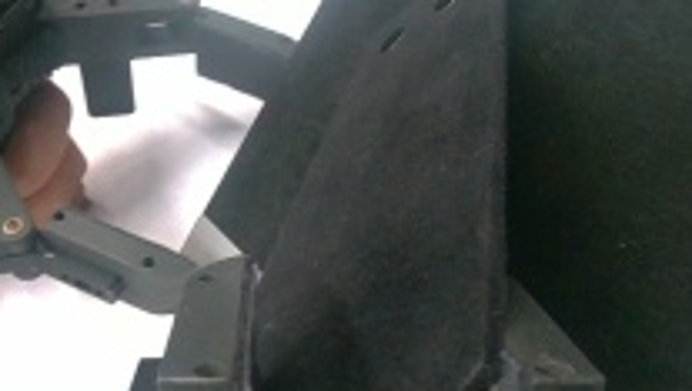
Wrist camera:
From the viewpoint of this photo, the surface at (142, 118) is 31.7 centimetres away.
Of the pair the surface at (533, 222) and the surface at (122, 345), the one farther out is the surface at (122, 345).
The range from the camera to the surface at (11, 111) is 21.5 centimetres.
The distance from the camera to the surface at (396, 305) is 8.9 centimetres.
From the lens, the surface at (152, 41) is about 23.2 centimetres away.
